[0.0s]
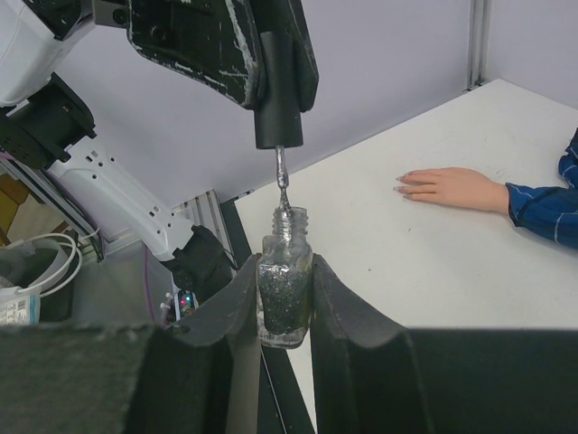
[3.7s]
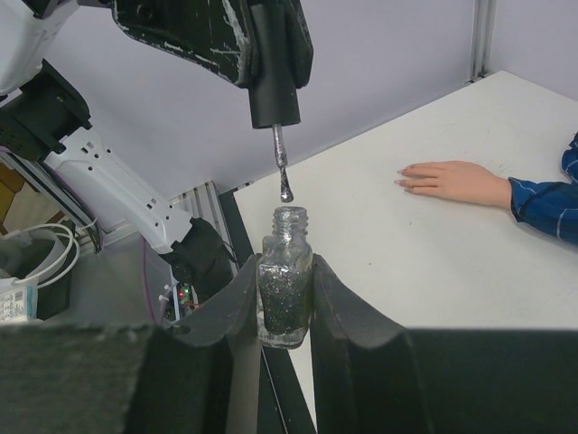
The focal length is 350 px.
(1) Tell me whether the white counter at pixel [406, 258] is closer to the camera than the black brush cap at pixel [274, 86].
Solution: No
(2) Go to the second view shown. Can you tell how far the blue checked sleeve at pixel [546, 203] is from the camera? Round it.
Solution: 19 inches
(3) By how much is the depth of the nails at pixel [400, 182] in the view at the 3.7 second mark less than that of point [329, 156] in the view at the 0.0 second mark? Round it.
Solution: 6 inches
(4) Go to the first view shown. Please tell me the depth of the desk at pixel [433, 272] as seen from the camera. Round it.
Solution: 21 inches
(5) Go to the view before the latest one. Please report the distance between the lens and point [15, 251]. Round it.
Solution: 31 inches
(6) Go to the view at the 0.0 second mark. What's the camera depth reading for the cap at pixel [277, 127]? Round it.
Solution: 4 inches
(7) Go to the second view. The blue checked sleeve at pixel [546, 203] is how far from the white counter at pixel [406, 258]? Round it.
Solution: 8 inches
